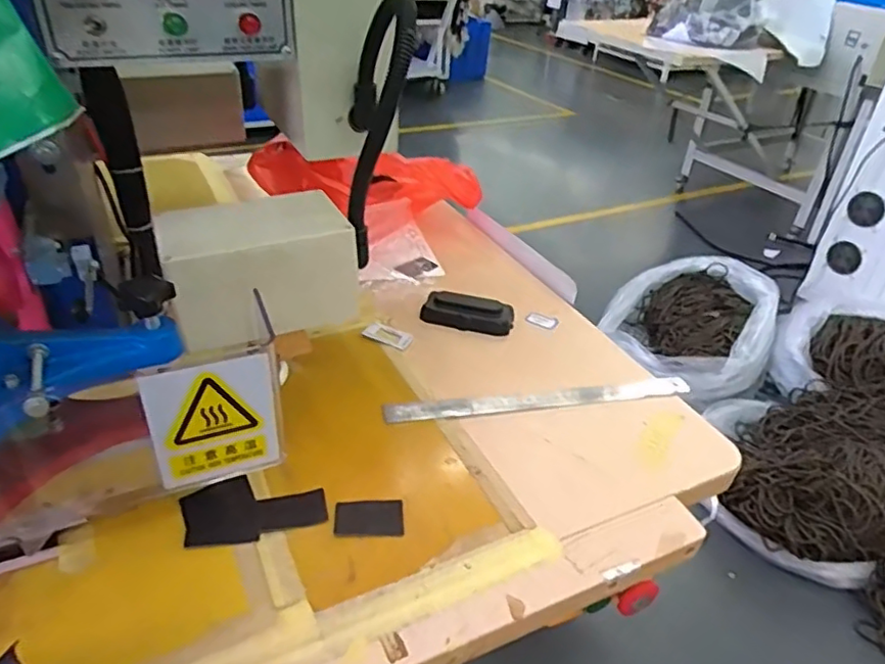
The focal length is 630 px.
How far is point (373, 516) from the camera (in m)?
0.500
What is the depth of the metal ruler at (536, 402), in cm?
64.3
